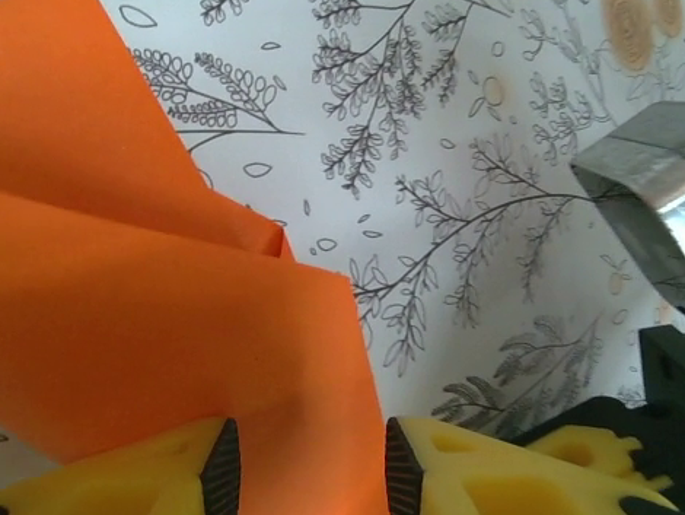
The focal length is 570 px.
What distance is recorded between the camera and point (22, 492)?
0.07 m

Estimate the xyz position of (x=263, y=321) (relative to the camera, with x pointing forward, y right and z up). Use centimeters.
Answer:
(10.2, -1.4, -1.1)

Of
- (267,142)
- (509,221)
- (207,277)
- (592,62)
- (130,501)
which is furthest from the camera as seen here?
(592,62)

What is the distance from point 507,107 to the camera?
174 mm

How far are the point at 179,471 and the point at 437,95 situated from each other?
0.387 feet

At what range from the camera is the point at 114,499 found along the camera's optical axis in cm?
7.2

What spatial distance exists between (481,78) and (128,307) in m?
0.12

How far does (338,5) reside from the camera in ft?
0.43

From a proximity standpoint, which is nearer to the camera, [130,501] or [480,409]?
[130,501]

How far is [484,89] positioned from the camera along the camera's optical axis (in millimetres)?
167

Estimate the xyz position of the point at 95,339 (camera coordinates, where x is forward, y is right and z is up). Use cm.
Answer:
(8.8, -3.9, -1.3)

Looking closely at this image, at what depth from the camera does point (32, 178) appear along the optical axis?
0.09 metres

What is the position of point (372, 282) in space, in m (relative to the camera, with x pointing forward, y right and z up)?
(0.138, 0.007, -0.006)

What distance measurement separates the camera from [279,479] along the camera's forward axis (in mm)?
110

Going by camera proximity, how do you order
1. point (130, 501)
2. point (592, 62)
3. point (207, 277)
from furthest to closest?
point (592, 62) → point (207, 277) → point (130, 501)

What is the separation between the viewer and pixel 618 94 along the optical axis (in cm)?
21.9

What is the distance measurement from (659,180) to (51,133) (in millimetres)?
99

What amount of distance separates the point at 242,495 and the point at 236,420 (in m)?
0.01

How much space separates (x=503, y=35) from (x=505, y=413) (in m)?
0.11

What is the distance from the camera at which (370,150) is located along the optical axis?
0.14 m

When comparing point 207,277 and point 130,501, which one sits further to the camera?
point 207,277

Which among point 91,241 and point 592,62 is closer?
point 91,241

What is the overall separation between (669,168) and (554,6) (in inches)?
4.80
